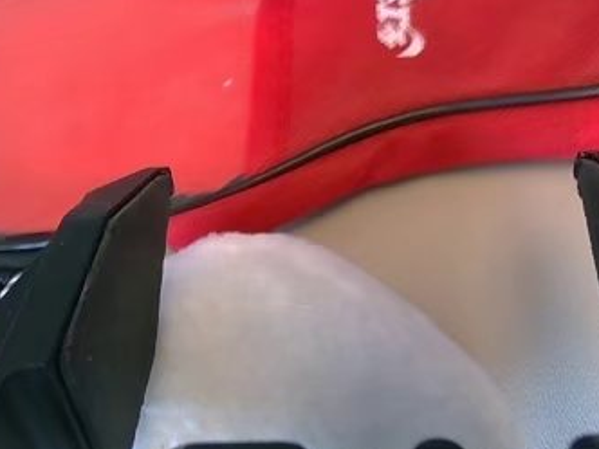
the case at (107, 51) to the spot at (143, 251) straight line (cm) ... 13.0
the spot at (96, 348) depth value (cm) ... 9.0
the case at (107, 51) camera depth (cm) ... 22.2
the spot at (136, 210) / the spot at (46, 282) distance (cm) ... 2.3
line length the spot at (296, 210) to the spot at (103, 359) (cm) ... 9.8
